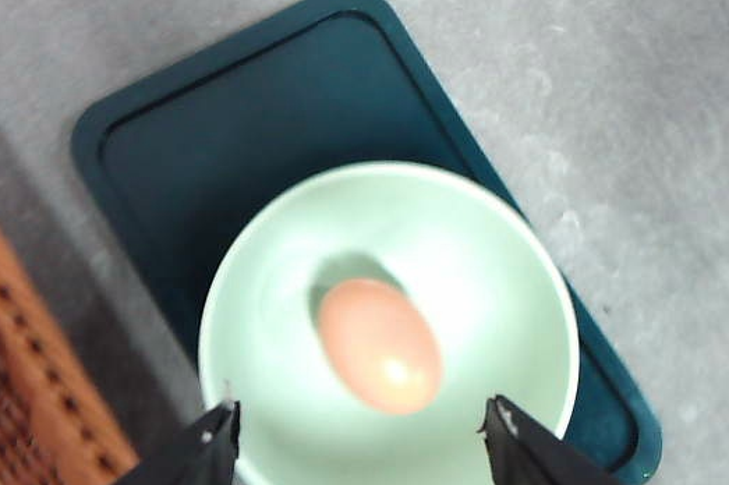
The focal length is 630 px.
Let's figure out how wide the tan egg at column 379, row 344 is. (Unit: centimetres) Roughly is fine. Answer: 4 centimetres
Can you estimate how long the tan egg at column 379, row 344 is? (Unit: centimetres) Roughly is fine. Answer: 6 centimetres
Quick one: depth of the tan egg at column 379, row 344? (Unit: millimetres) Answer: 266 millimetres
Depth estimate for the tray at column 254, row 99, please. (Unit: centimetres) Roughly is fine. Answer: 30 centimetres
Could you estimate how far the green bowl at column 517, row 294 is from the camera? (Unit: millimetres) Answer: 259 millimetres
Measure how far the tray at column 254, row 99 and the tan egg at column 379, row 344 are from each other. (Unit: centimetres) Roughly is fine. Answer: 13 centimetres
